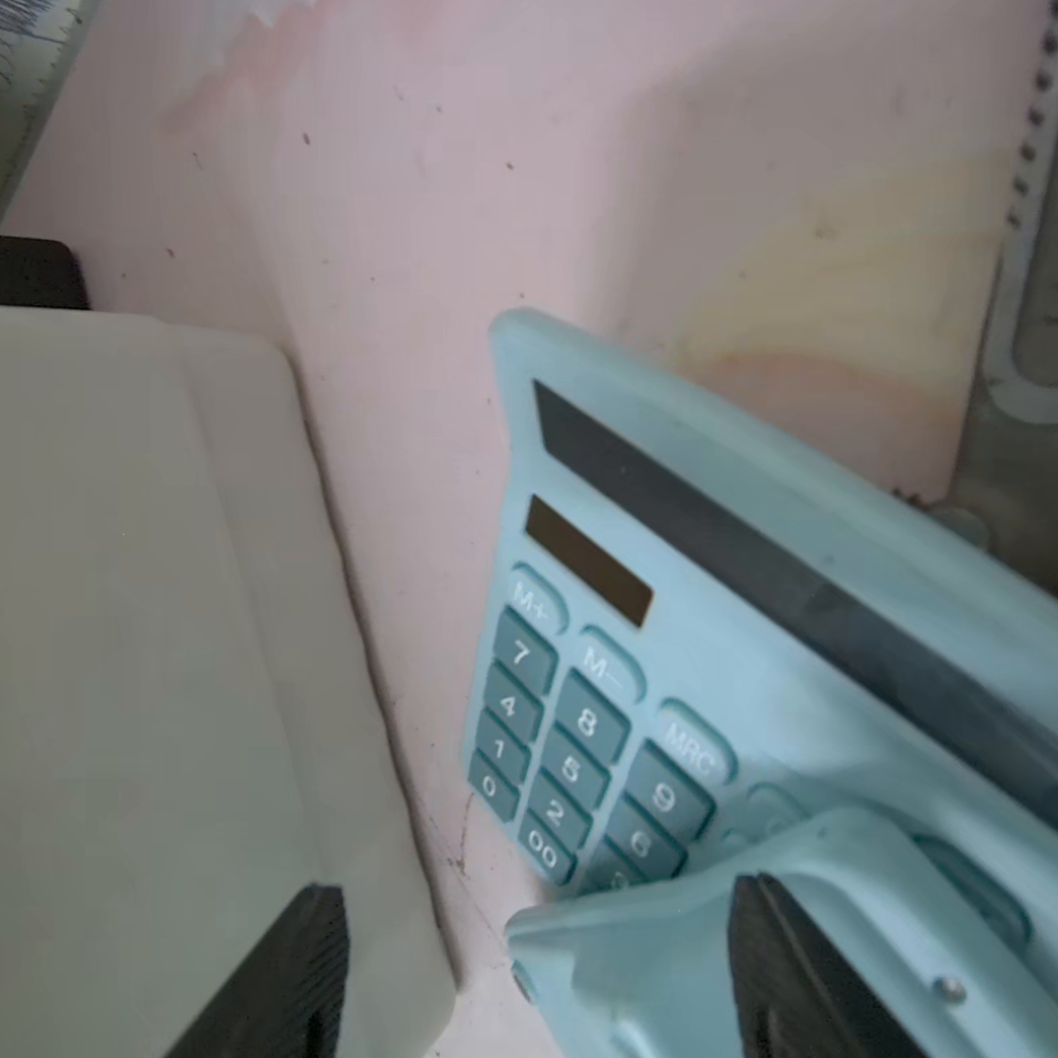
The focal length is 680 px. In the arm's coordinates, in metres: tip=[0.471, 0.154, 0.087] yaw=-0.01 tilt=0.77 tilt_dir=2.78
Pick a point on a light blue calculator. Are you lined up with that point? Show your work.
Light blue calculator: at (800, 731)
Going straight down, the gripper lands at: (699, 777)
Offset right in the image ≈ 0.019 m
Offset up in the image ≈ 0.016 m
Image right, in the arm's axes = (cos(yaw), sin(yaw)) = (cos(-0.01), sin(-0.01)) = (1.000, -0.010)
Image up, in the arm's axes = (-sin(yaw), cos(yaw)) = (0.010, 1.000)
Move = offset right × image right + offset up × image up = 0.019 × (1.000, -0.010) + 0.016 × (0.010, 1.000) = (0.019, 0.016) m
Goal = tip + move = (0.471, 0.154) + (0.019, 0.016) = (0.490, 0.170) m
Length of the move = √(0.019² + 0.016²) = 0.025 m
Lined up (within 0.02 m)? 0.025 ≥ 0.02, so no
